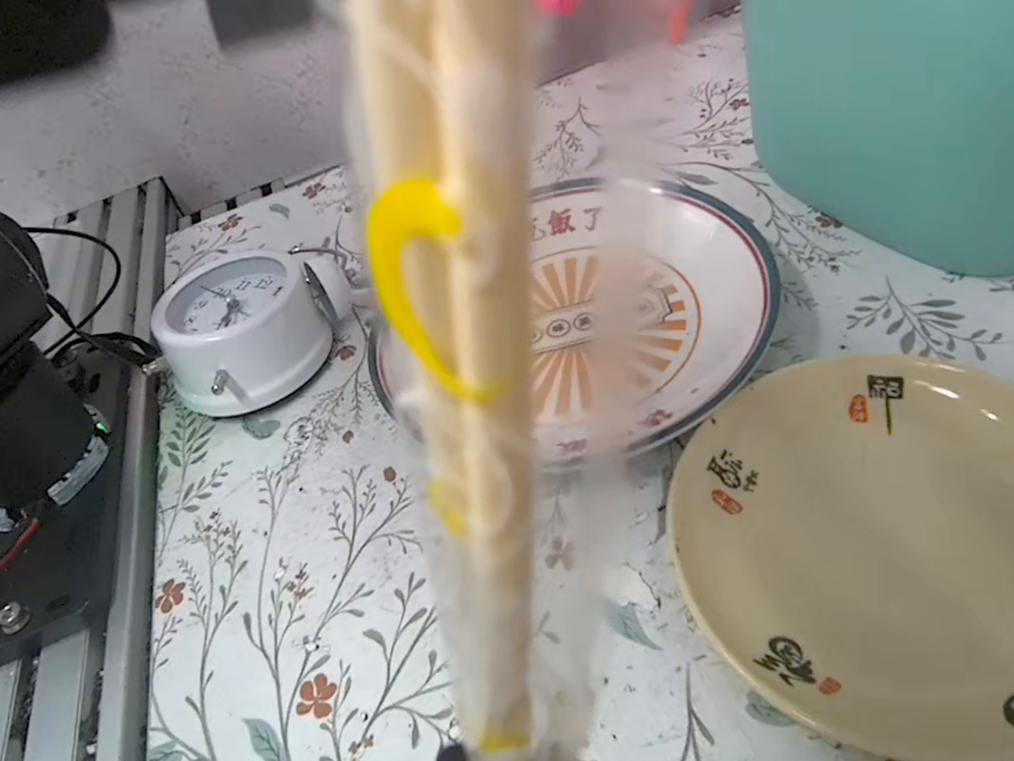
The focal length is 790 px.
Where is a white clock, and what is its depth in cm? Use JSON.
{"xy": [252, 311], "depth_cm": 41.8}
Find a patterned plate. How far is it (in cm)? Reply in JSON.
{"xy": [714, 282], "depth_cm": 38.8}
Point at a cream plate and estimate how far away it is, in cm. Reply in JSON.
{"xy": [917, 541], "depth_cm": 27.9}
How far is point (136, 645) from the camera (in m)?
0.333
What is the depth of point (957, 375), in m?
0.308
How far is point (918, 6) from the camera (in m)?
0.303
